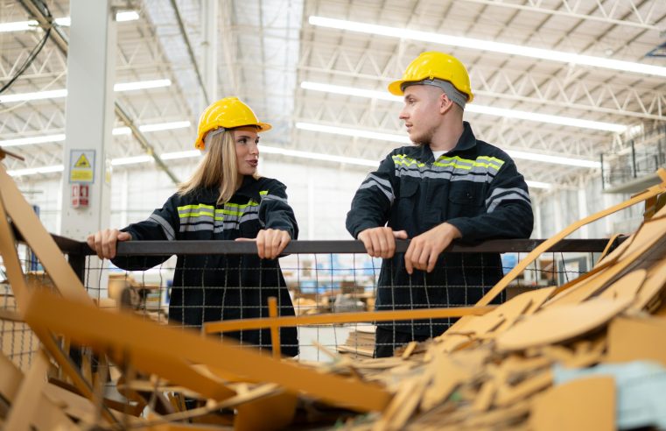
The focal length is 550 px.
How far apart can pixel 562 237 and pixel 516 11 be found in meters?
11.3

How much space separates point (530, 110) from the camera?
53.5 ft

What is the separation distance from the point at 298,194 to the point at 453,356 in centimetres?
2376

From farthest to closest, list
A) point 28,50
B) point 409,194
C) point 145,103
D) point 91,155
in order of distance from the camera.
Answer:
point 145,103 > point 28,50 > point 91,155 > point 409,194

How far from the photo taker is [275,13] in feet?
45.3

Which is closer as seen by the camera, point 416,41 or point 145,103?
point 416,41

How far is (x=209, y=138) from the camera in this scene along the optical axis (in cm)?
279

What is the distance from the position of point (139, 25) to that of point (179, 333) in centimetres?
1278

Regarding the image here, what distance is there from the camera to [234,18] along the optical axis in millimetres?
14477

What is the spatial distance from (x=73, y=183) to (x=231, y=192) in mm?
2065

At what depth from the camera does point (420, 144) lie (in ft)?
8.37

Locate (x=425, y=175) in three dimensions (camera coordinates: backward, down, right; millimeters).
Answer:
(-2387, -172, 402)

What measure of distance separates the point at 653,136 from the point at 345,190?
41.2 ft

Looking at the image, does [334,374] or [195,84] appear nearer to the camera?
[334,374]

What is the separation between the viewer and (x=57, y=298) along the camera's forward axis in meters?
0.67

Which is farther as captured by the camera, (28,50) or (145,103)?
(145,103)

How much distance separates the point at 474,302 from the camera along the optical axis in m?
2.14

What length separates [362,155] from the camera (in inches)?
893

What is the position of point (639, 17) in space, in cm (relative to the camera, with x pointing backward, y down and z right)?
(-1095, -394, 608)

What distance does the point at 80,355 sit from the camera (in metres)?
1.88

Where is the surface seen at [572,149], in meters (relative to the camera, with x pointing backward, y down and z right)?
(-19.00, -2.28, 8.26)

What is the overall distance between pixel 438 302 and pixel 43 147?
2049 centimetres

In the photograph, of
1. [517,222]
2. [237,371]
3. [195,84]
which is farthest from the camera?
[195,84]
